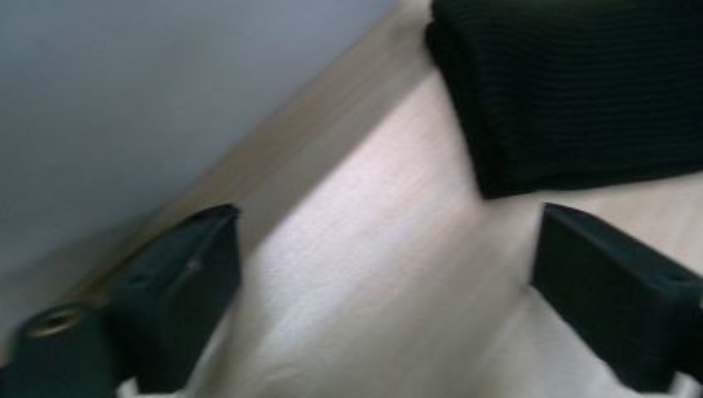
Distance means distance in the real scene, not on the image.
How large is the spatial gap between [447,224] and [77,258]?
0.094m

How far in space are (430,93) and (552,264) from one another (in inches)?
2.83

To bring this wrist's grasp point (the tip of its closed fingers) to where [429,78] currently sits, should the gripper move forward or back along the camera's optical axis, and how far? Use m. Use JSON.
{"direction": "forward", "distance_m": 0.018}

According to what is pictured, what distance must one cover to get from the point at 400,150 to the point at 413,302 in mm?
49

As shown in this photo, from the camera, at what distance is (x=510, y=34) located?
0.123m

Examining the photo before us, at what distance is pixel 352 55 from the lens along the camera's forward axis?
132 millimetres

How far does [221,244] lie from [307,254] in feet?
0.105

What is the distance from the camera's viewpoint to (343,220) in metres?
0.108

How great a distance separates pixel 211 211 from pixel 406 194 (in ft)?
0.190

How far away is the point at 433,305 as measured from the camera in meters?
0.101

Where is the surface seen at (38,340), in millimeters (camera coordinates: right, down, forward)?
(-43, 20, 50)

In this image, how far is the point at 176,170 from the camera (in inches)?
3.68

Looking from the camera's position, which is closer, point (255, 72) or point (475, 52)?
point (255, 72)

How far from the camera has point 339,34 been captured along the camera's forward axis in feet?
0.375

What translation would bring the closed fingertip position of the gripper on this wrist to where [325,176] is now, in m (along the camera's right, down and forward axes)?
(-0.018, -0.013, 0.001)

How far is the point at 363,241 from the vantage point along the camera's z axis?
0.106 m

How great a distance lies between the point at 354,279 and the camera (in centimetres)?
10.2

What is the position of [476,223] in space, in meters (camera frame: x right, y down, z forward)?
(0.039, 0.008, 0.110)

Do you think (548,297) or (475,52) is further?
(475,52)

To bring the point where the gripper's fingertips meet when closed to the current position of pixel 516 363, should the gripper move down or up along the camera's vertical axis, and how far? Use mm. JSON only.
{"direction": "down", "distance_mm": 38}

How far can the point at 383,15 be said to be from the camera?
135mm

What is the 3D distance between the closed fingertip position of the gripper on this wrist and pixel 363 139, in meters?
0.027

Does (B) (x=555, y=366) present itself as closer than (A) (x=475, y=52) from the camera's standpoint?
Yes

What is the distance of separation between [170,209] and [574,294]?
0.100m

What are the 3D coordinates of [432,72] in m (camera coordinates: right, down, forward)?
(0.030, -0.046, 0.131)
